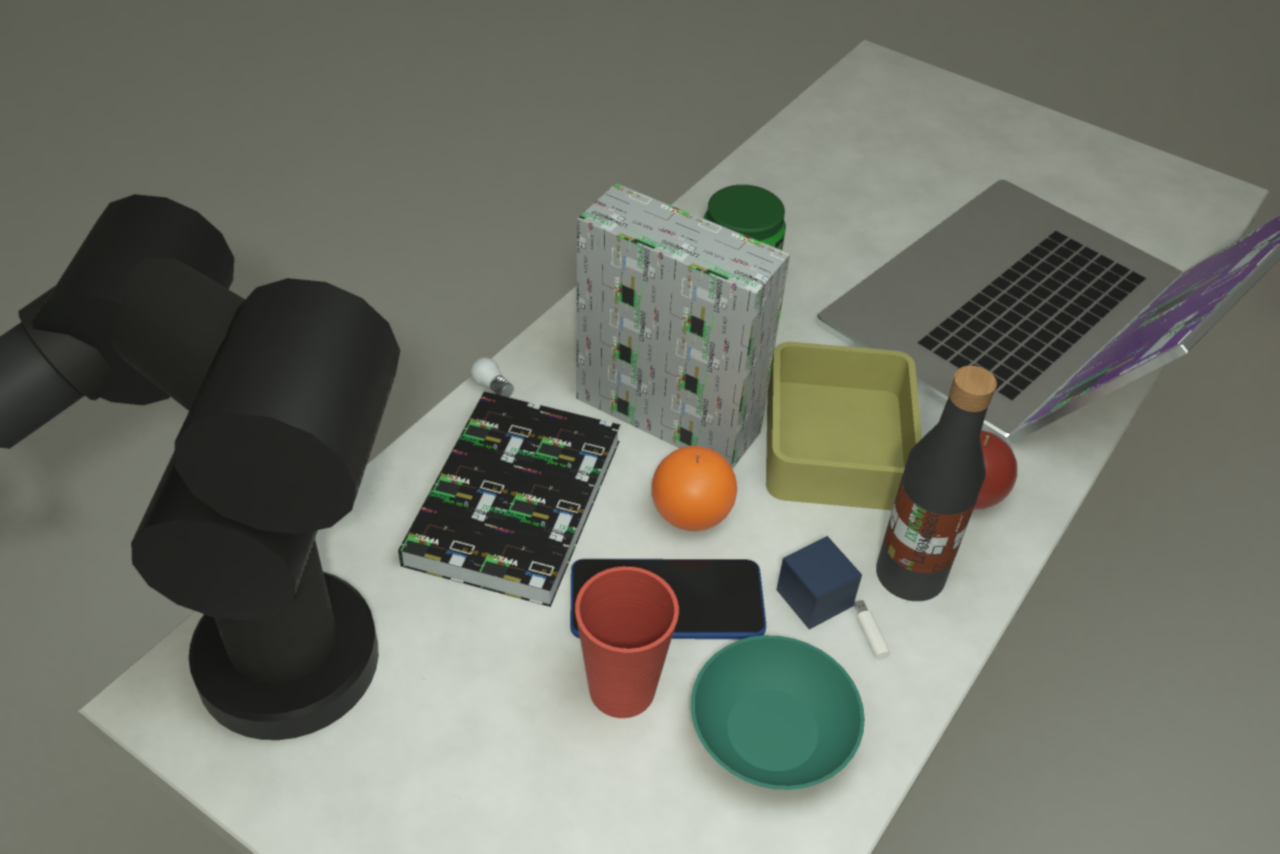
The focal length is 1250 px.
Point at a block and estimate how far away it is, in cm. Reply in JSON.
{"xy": [818, 582], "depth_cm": 99.6}
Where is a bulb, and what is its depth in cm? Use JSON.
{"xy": [490, 376], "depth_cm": 117.3}
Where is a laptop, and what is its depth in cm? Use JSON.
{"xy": [1040, 305], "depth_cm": 129.2}
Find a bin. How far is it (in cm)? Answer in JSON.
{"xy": [840, 424], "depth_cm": 117.6}
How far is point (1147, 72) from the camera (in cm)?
306.5
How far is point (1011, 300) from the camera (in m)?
1.294
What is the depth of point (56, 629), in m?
1.849
